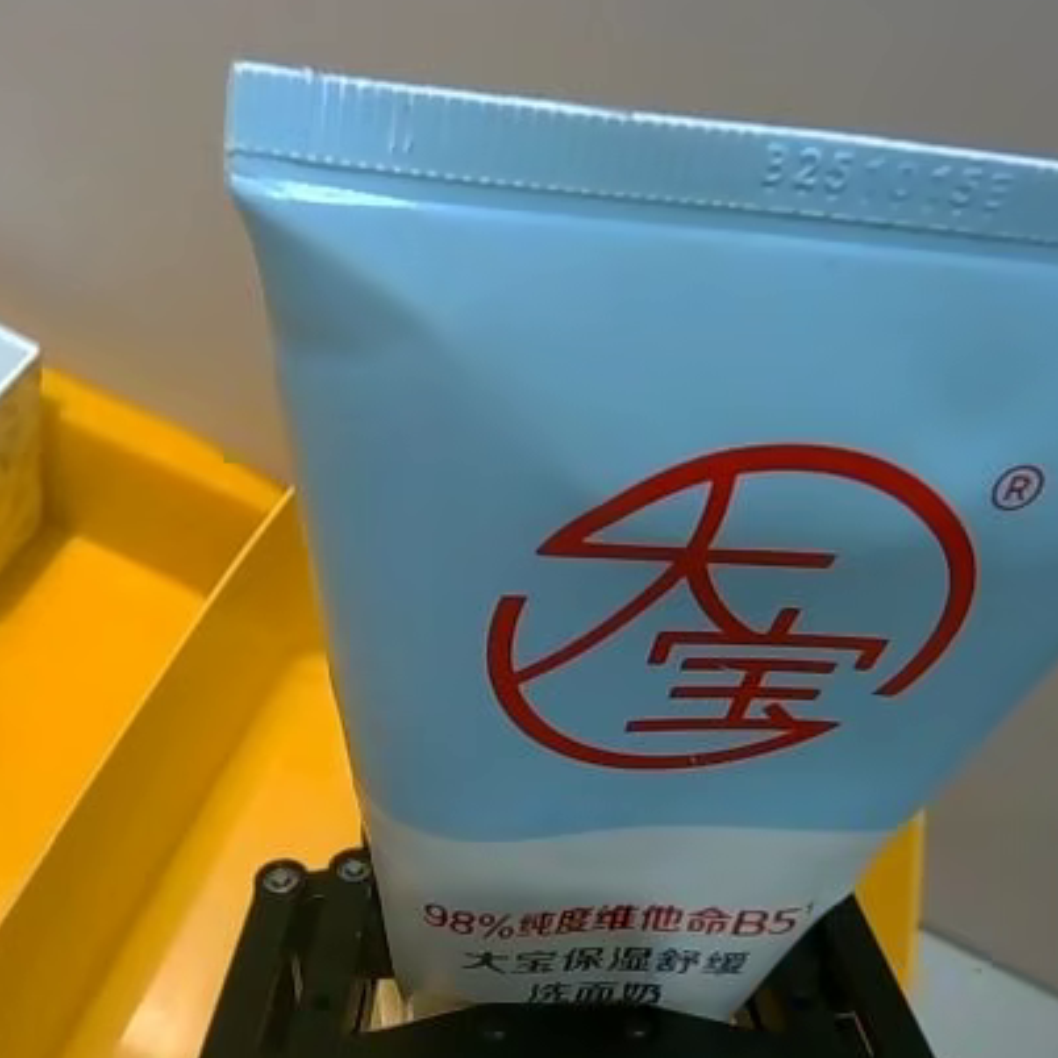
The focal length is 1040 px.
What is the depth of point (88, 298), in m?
0.321
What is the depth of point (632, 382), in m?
0.063
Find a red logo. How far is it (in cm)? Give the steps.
Position in the image: (759, 654)
Edge pixels: (511, 718), (944, 502)
Apparent size = sqrt((944 - 511)**2 + (718 - 502)**2) = 484 px
True size ~ 3.6 cm
Depth = focal length * true size / apparent size = 1040 * 3.6 / 484 = 7.7 cm
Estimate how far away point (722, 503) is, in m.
0.069
